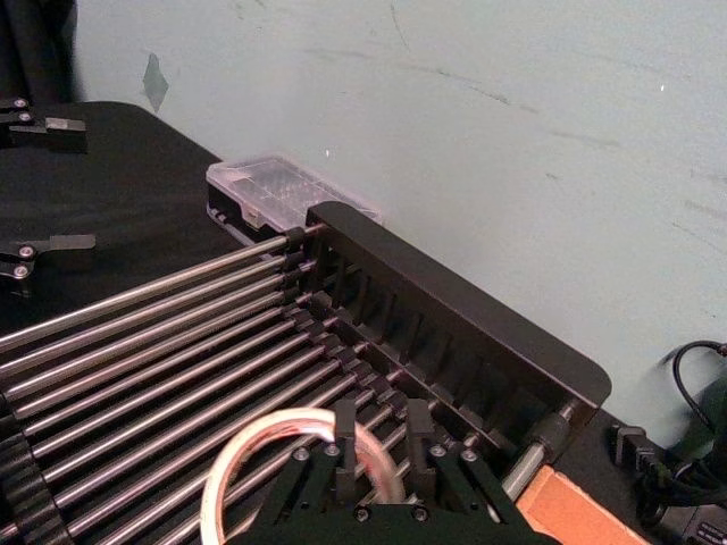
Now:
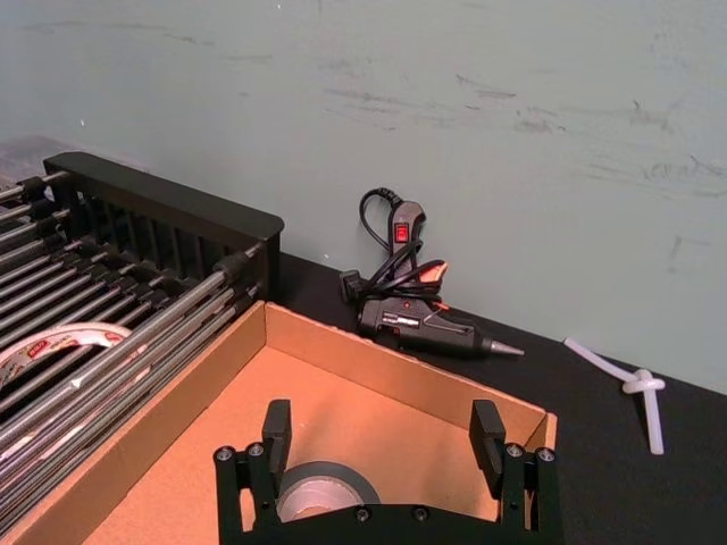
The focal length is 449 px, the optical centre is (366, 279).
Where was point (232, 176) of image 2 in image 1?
[491, 257]
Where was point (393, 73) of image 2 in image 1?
out of view
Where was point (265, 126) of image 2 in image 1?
[566, 219]
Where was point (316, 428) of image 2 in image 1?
out of view
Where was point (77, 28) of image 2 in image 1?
[362, 62]
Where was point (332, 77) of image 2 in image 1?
[708, 191]
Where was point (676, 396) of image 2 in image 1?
out of view
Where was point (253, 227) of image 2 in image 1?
[572, 378]
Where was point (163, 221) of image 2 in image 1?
[435, 322]
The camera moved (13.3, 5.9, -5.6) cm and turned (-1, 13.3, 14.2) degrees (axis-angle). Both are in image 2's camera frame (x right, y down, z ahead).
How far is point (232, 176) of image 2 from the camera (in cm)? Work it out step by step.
Same point in image 1: (491, 257)
Lens distortion: small
With the camera's turn undone = (491, 257) rotated by (1, -13.3, -14.2) degrees = (375, 234)
Disparity in x = 375 − 232 = 143 px
Pixels from centre = 375 − 366 = 9 px
Depth = (focal length × move right − pixels from centre × move ahead) ÷ disparity = (449 × 13.3 − 9 × (-5.6)) ÷ 143 = (5971.7 − (-50.4)) ÷ 143 = 6022.1 ÷ 143 = 42.1 cm
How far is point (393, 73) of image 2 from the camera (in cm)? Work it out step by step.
Same point in image 1: out of view, so can't triangulate
Depth by eye ≈ 30.8 cm
